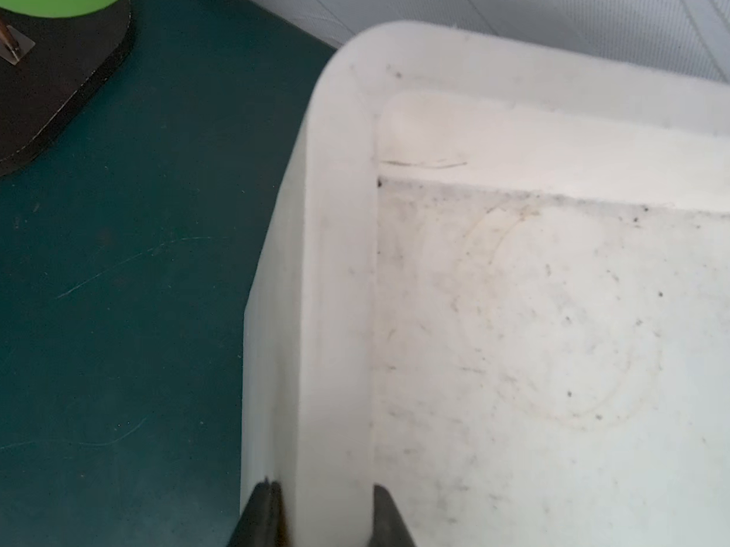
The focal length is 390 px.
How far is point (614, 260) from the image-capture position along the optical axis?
0.464 feet

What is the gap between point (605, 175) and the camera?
128 millimetres

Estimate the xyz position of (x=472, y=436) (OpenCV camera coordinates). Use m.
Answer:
(0.032, 0.046, 0.122)

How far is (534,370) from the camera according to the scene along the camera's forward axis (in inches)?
5.09

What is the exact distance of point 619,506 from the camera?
12.8cm

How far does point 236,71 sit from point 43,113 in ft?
0.55

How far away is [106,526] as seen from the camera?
10.31 inches

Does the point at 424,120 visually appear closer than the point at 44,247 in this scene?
Yes

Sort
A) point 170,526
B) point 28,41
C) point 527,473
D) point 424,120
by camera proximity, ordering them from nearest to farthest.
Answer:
point 424,120 < point 527,473 < point 170,526 < point 28,41

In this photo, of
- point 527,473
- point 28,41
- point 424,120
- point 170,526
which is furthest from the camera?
point 28,41

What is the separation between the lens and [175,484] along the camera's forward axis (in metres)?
0.28

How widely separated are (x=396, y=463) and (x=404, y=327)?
0.04 meters

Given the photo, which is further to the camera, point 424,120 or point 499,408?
point 499,408

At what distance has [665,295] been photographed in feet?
0.47

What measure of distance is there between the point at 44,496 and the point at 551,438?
329 millimetres

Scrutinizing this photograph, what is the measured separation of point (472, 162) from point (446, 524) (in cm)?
9.9

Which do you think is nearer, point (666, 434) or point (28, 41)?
point (666, 434)

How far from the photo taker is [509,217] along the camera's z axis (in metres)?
0.14

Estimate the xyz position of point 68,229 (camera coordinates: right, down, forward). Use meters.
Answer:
(-0.241, -0.034, 0.295)

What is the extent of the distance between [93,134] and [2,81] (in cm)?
7.1

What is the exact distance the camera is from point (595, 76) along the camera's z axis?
10.4 cm

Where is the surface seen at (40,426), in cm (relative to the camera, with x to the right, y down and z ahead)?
(-23.8, 10.5, 26.1)

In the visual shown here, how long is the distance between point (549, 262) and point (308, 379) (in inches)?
3.75
